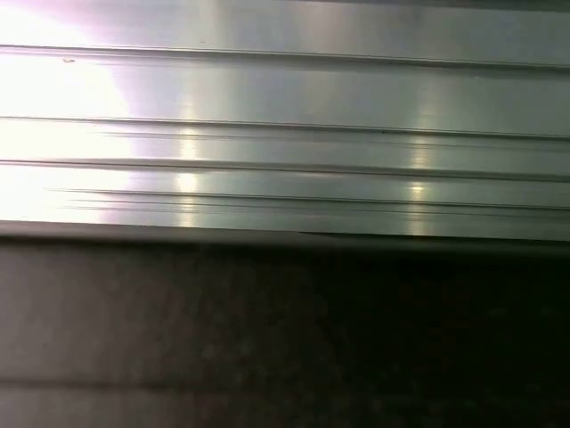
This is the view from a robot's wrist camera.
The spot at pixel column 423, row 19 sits 19.2 cm from the camera.
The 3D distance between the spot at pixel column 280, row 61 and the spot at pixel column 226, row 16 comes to 4.0 cm.
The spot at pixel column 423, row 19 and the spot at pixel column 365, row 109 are 6.0 cm apart.
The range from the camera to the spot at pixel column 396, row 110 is 19.1 cm.
